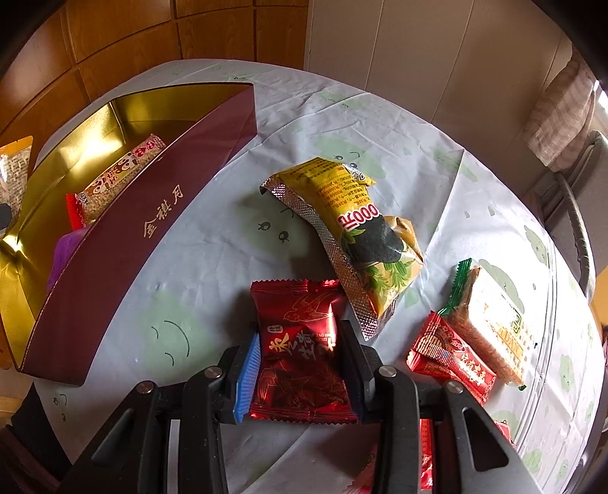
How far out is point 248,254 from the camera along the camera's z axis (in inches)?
5.50

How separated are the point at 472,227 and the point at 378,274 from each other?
0.440ft

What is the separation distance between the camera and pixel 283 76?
0.953 ft

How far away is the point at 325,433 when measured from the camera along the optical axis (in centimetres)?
9.6

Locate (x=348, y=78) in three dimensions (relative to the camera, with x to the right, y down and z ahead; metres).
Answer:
(0.273, -1.024, 0.952)

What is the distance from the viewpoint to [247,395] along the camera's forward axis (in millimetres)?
76

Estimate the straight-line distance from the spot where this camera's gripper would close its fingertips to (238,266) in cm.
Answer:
5.2

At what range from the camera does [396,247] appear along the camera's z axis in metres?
0.119

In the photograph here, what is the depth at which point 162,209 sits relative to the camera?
0.421ft

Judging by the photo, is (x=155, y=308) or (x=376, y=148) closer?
(x=155, y=308)

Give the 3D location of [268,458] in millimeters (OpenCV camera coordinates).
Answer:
(-15, 99, 89)

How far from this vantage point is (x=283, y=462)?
0.088m

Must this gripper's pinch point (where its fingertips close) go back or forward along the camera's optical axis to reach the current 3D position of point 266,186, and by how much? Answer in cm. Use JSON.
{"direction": "forward", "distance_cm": 2.4}

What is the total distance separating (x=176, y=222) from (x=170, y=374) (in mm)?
101

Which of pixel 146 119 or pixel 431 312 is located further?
pixel 146 119

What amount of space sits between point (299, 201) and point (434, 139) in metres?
0.230

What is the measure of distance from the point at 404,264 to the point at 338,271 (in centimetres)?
3.7

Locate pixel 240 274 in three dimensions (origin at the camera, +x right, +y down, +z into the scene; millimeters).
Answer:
(-34, 6, 134)

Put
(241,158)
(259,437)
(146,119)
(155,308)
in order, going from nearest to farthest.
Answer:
(259,437), (155,308), (241,158), (146,119)

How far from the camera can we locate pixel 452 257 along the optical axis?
0.149 metres

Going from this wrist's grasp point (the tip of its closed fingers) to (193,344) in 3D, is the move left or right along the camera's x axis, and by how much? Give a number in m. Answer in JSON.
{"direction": "left", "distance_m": 0.059}

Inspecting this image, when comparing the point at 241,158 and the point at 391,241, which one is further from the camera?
the point at 241,158

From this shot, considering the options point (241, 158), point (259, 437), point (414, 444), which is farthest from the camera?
point (241, 158)

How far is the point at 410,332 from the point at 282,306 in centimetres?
7.8

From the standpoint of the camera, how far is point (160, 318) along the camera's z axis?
118mm

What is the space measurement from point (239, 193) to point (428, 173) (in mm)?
179

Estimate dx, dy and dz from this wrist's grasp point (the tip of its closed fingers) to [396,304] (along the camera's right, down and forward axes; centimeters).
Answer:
(5.8, -1.3, 0.1)
